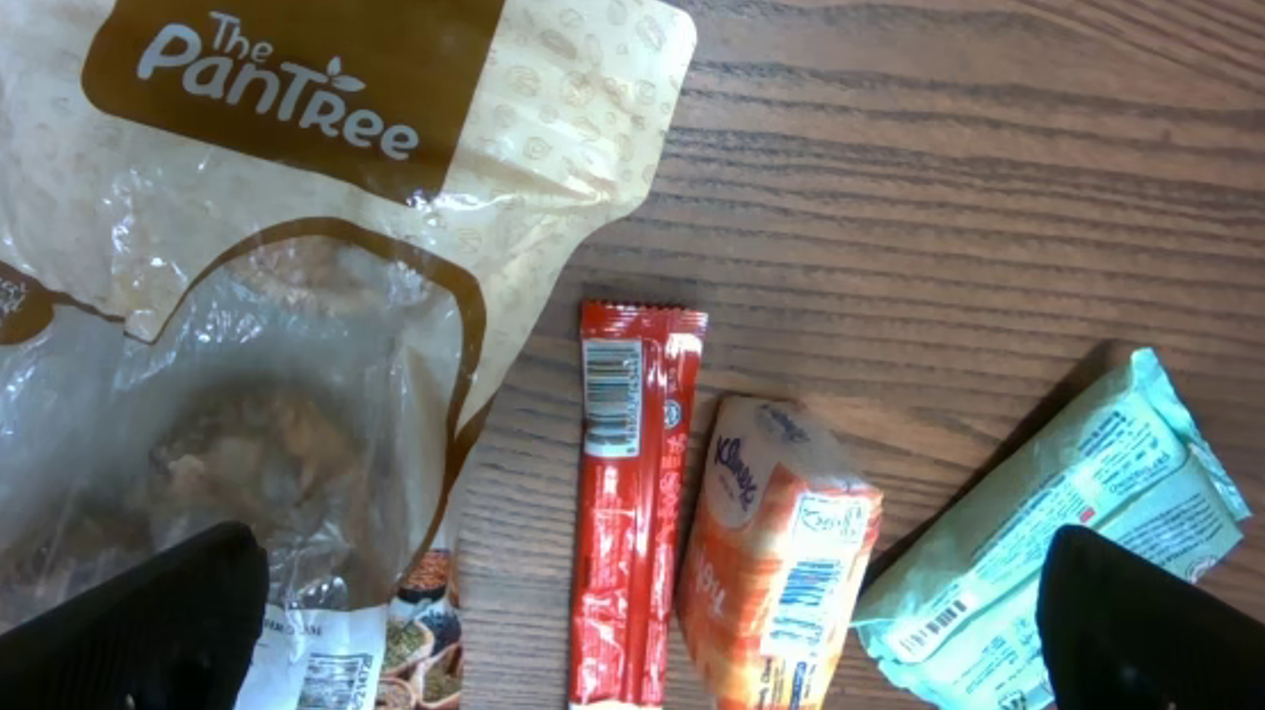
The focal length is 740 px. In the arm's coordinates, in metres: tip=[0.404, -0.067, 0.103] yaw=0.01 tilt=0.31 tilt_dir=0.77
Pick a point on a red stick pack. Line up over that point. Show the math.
Red stick pack: pixel (638, 339)
Going straight down, the gripper lands at: (546, 332)
Offset right in the picture: about 0.023 m
Offset up in the picture: about 0.000 m
Picture right, in the arm's axes = (cos(yaw), sin(yaw)) = (cos(0.01), sin(0.01)) = (1.000, 0.010)
Picture up, in the arm's axes = (-sin(yaw), cos(yaw)) = (-0.010, 1.000)
Move = offset right * picture right + offset up * picture up = 0.023 * (1.000, 0.010) + 0.000 * (-0.010, 1.000) = (0.023, 0.000) m
New position = tip + move = (0.404, -0.067) + (0.023, 0.000) = (0.427, -0.067) m
Distance to move = sqrt(0.023^2 + 0.000^2) = 0.023 m
Already lined up (within 0.02 m)? 0.023 >= 0.02, so no
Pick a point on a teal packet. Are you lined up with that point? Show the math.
Teal packet: pixel (1115, 471)
Going straight down, the gripper lands at: (546, 332)
Offset right in the picture: about 0.169 m
Offset up in the picture: about -0.046 m
Picture right, in the arm's axes = (cos(yaw), sin(yaw)) = (cos(0.01), sin(0.01)) = (1.000, 0.010)
Picture up, in the arm's axes = (-sin(yaw), cos(yaw)) = (-0.010, 1.000)
Move = offset right * picture right + offset up * picture up = 0.169 * (1.000, 0.010) + (-0.046) * (-0.010, 1.000) = (0.169, -0.044) m
New position = tip + move = (0.404, -0.067) + (0.169, -0.044) = (0.573, -0.111) m
Distance to move = sqrt(0.169^2 + (-0.044)^2) = 0.175 m
Lined up (within 0.02 m)? 0.175 >= 0.02, so no
